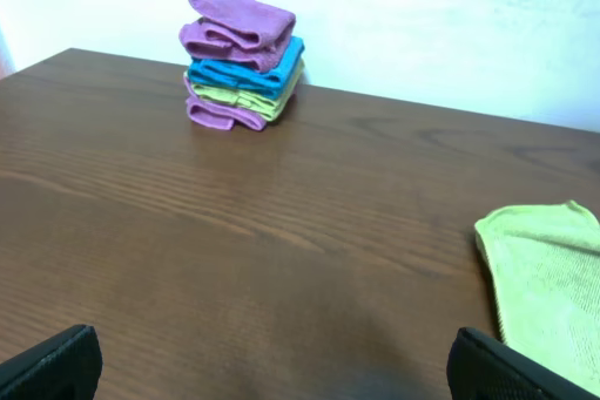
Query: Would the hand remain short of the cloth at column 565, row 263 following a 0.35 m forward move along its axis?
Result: no
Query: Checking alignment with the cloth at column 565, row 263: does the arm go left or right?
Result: right
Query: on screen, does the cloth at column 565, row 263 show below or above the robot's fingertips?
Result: above
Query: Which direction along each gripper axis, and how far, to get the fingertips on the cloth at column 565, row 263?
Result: right: 0.259 m, down: 0.114 m, forward: 0.208 m
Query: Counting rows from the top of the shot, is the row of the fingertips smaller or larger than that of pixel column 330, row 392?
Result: smaller
